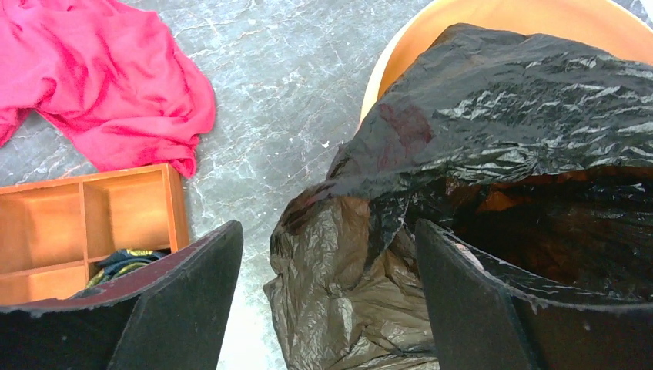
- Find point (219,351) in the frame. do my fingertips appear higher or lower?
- Higher.
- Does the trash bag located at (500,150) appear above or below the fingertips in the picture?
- Above.
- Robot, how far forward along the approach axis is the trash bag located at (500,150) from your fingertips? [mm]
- About 10 millimetres.
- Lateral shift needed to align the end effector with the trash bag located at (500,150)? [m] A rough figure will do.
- Right by 0.07 metres.
